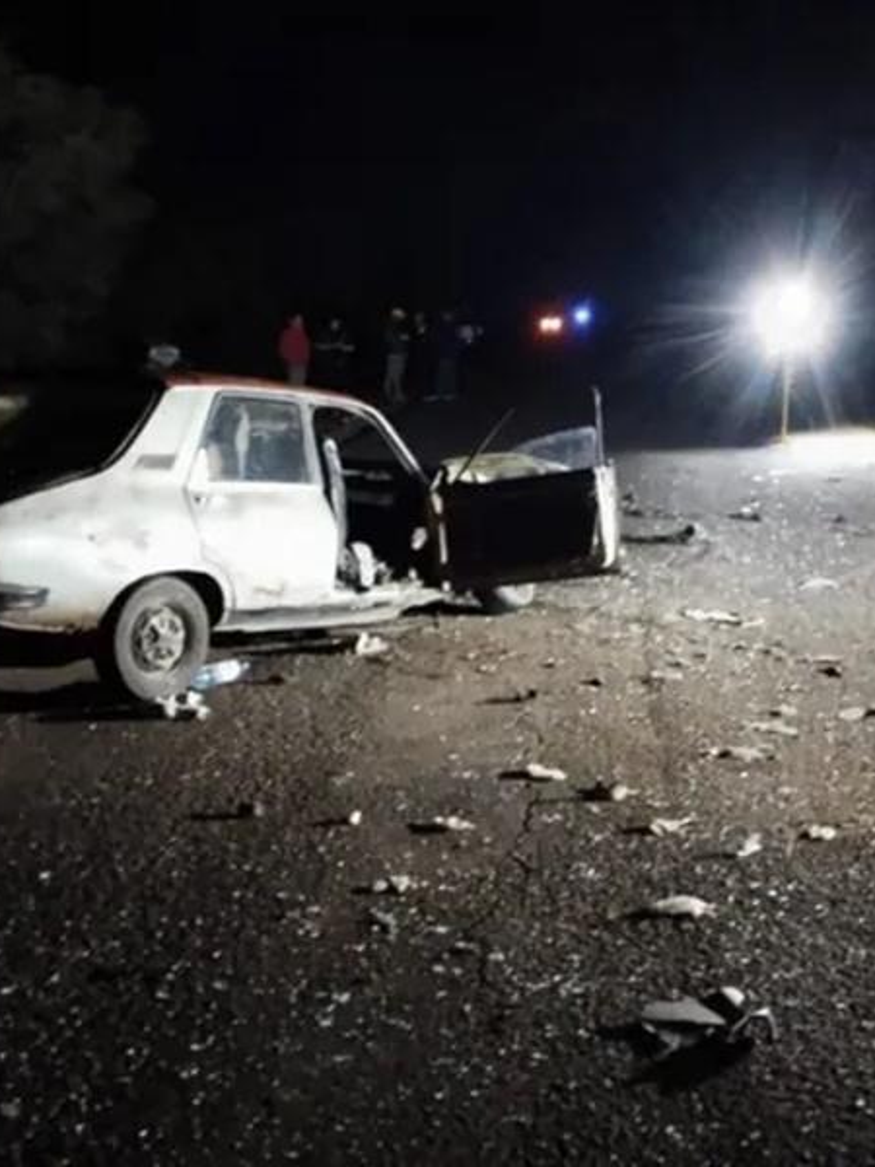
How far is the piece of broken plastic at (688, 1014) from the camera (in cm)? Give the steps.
Endpoints: (639, 1014), (726, 1020)
Actual size ≈ 25.4 cm
Apparent size = sqrt((726 - 639)^2 + (1020 - 1014)^2) = 87 px
Focal length ≈ 1510 px
Depth = focal length * actual size / apparent size = 1510 * 25.4 / 87 = 440.9 cm
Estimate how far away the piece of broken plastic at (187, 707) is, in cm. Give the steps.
Endpoints: (158, 704), (209, 706)
Actual size ≈ 25.4 cm
Apparent size = sqrt((209 - 158)^2 + (706 - 704)^2) = 51 px
Depth = focal length * actual size / apparent size = 1510 * 25.4 / 51 = 752.0 cm
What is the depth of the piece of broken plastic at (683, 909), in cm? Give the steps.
Endpoints: (642, 908), (716, 908)
Actual size ≈ 25.3 cm
Apparent size = 716 - 642 = 74 px
Depth = focal length * actual size / apparent size = 1510 * 25.3 / 74 = 516.3 cm
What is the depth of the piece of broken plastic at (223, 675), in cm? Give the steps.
Endpoints: (189, 686), (249, 666)
Actual size ≈ 35.0 cm
Apparent size = sqrt((249 - 189)^2 + (686 - 666)^2) = 63 px
Depth = focal length * actual size / apparent size = 1510 * 35.0 / 63 = 838.9 cm
